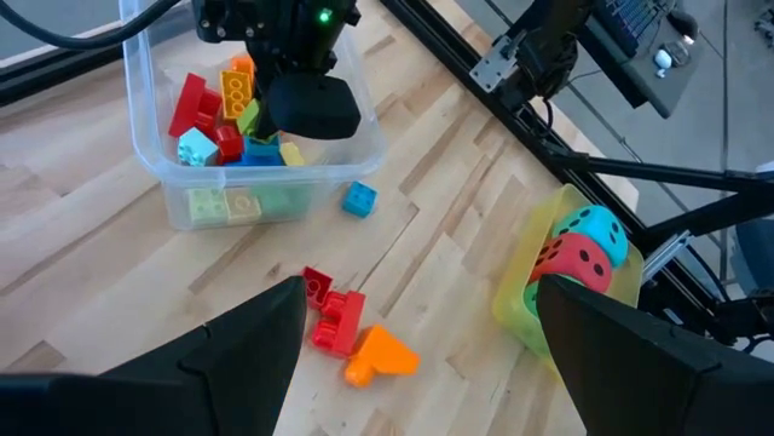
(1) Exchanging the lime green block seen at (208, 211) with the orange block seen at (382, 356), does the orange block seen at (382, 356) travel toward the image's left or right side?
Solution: Left
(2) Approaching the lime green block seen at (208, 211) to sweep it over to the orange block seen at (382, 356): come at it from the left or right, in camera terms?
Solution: Left
